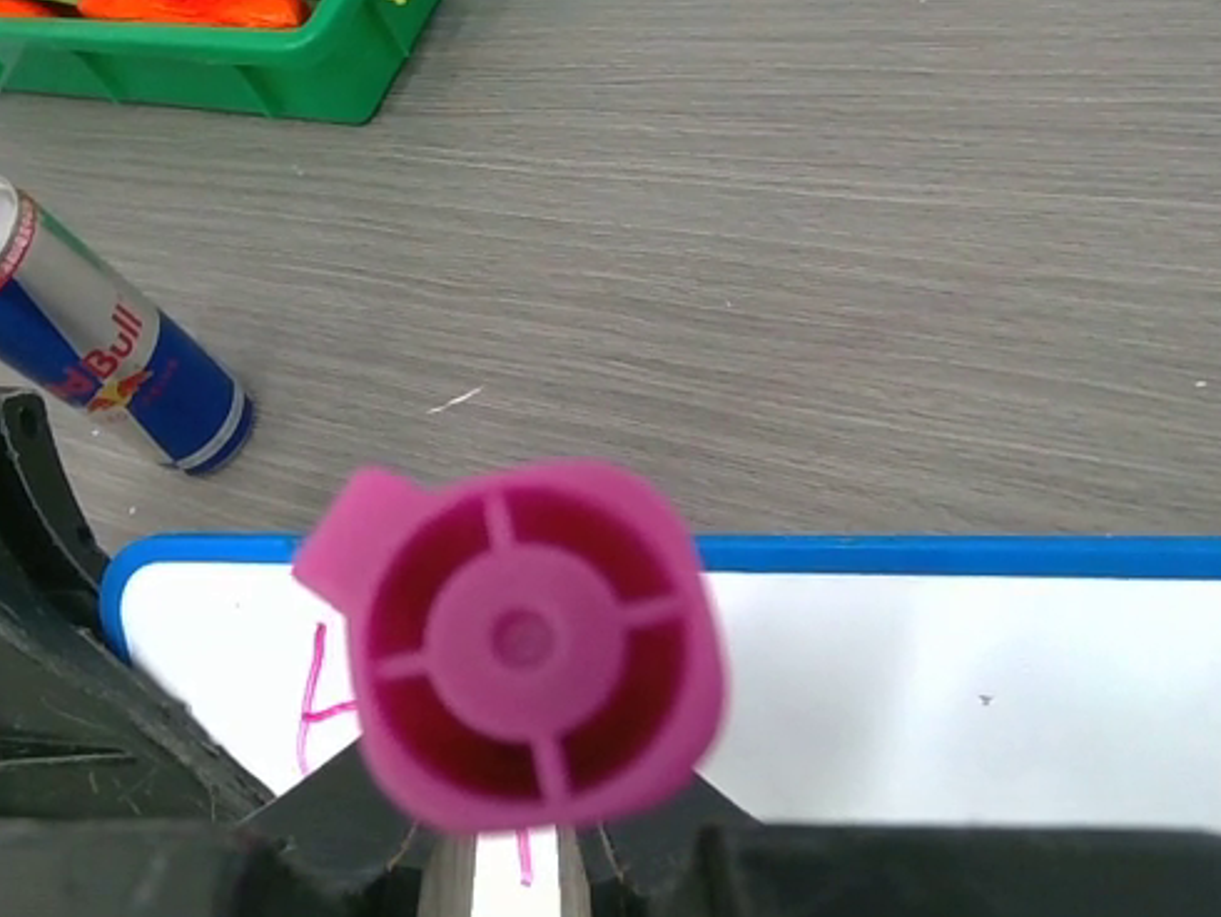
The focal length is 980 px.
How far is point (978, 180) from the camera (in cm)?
34.5
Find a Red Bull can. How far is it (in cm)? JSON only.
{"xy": [13, 280], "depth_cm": 31.6}
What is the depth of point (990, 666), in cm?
16.0
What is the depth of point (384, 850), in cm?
7.5
